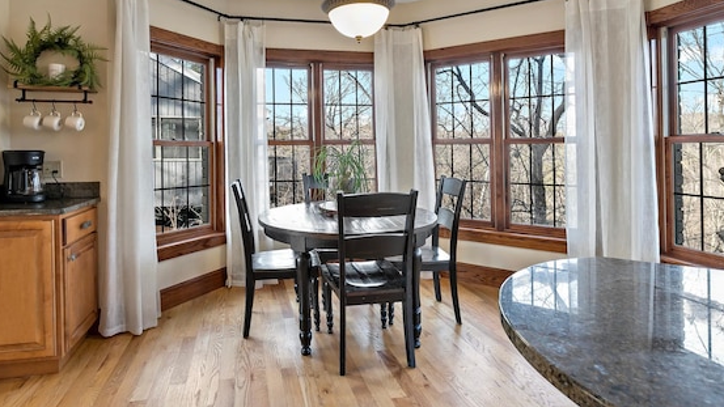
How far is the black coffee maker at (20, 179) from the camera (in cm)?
260.0
